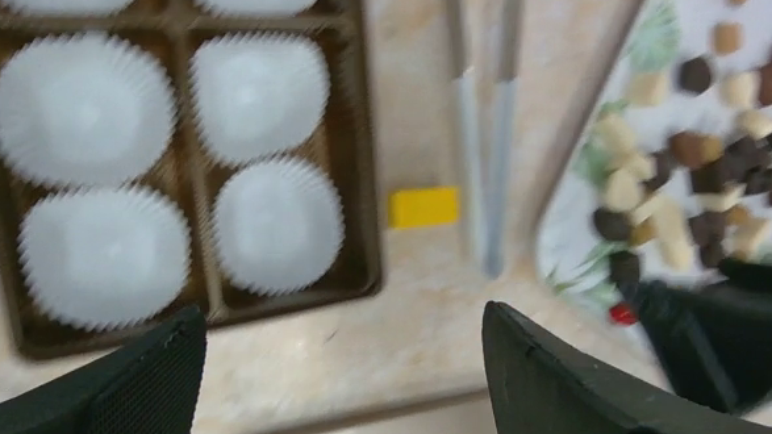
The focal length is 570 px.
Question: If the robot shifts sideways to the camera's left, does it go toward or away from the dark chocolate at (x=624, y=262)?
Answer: away from

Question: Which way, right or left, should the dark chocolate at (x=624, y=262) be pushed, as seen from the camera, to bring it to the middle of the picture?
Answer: left

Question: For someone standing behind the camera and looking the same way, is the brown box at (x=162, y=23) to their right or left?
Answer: left

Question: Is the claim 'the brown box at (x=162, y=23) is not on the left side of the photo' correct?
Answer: no

